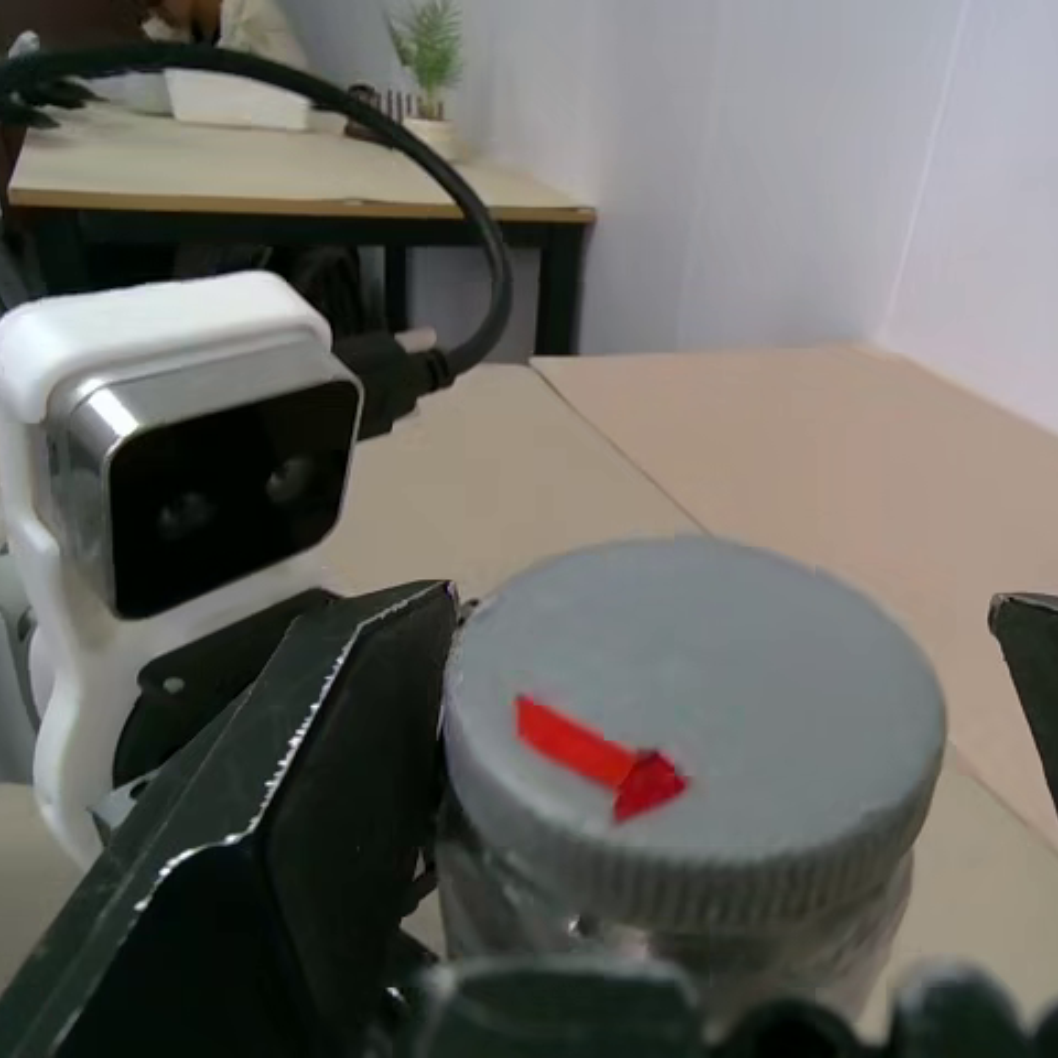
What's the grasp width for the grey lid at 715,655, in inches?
Something like 1.8 inches.
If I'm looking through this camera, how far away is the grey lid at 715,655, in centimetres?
8.1 centimetres.
